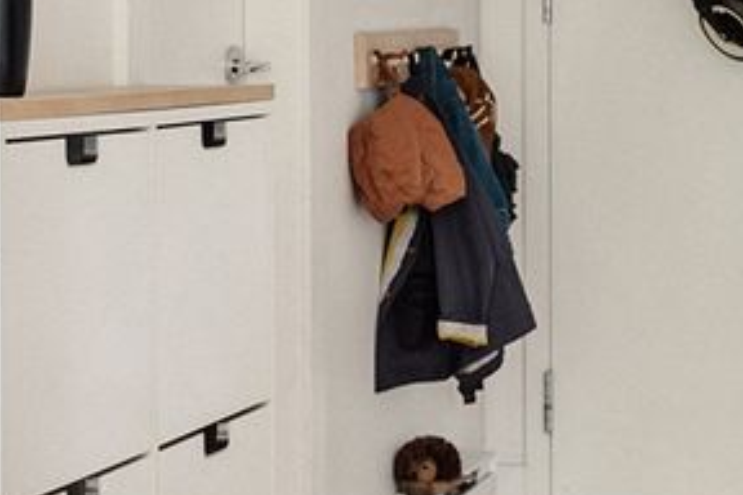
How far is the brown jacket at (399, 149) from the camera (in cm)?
459.0
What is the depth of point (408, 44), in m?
4.766
